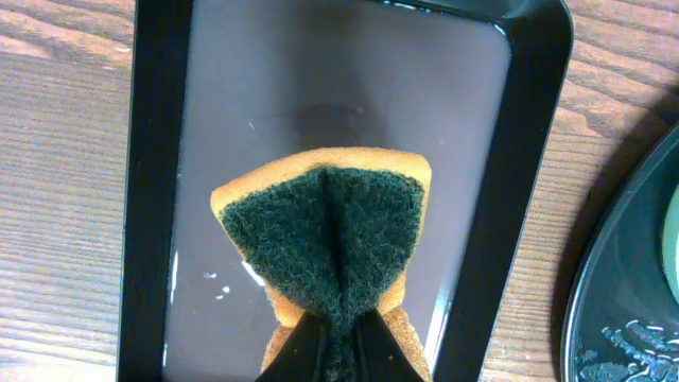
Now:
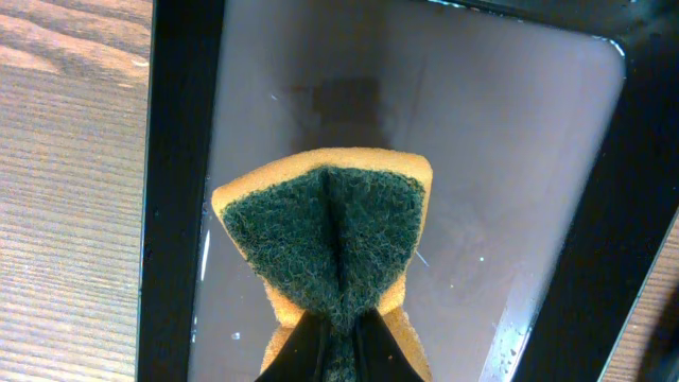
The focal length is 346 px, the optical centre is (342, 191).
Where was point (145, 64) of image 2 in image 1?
[127, 50]
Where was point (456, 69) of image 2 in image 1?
[381, 50]
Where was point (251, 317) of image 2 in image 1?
[222, 270]
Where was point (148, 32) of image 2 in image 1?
[129, 24]
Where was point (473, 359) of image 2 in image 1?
[416, 298]
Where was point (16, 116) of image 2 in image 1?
[10, 95]
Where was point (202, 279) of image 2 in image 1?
[177, 236]
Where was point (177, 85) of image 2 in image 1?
[155, 59]
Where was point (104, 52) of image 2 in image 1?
[90, 40]
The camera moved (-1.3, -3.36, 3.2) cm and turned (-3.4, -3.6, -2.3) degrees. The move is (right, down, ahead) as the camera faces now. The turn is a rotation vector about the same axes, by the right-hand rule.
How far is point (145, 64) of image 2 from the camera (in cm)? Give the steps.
Same point in image 1: (127, 50)
Lens distortion: small
Corrected for the turn = (127, 50) rotated by (3.4, 3.6, 2.3) degrees = (157, 23)
Shift in y = 23 - 64 = -41 px
Pixels from centre = 23 - 191 = -168 px
Depth = (focal length × move down - pixels from centre × move ahead) / shift = (346 × (-3.36) - (-168) × 3.2) / (-41) = (-1162.56 - (-537.6)) / (-41) = -624.96 / (-41) = 15.2 cm
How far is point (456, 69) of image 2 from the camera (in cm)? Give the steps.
Same point in image 1: (381, 50)
Lens distortion: small
Corrected for the turn = (381, 50) rotated by (3.4, 3.6, 2.3) degrees = (411, 26)
Shift in x = 411 - 456 = -45 px
Pixels from centre = 411 - 342 = 69 px
Depth = (focal length × move right - pixels from centre × move ahead) / shift = (346 × (-1.3) - 69 × 3.2) / (-45) = (-449.8 - 220.8) / (-45) = -670.6 / (-45) = 14.9 cm
